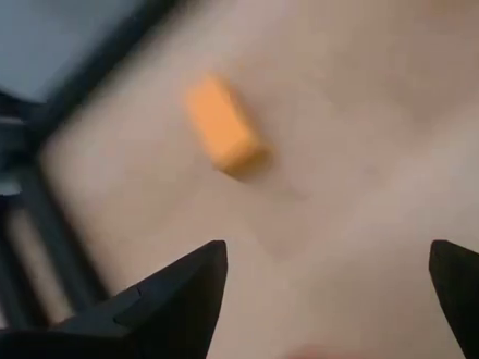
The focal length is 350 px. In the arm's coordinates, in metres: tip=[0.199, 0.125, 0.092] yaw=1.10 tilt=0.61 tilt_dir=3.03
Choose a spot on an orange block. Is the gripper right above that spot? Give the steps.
Orange block: pixel (233, 146)
Spot straight below the gripper: (353, 268)
Offset right in the image ≈ -0.066 m
Offset up in the image ≈ 0.072 m
Image right, in the arm's axes = (cos(yaw), sin(yaw)) = (cos(1.10), sin(1.10)) = (0.454, 0.891)
Image up, in the arm's axes = (-sin(yaw), cos(yaw)) = (-0.891, 0.454)
Move = offset right * image right + offset up * image up = -0.066 * (0.454, 0.891) + 0.072 * (-0.891, 0.454) = (-0.094, -0.026) m
Goal = tip + move = (0.199, 0.125) + (-0.094, -0.026) = (0.105, 0.099) m
Length of the move = sqrt((-0.094)^2 + (-0.026)^2) = 0.098 m
Lined up (within 0.02 m)? 0.098 >= 0.02, so no
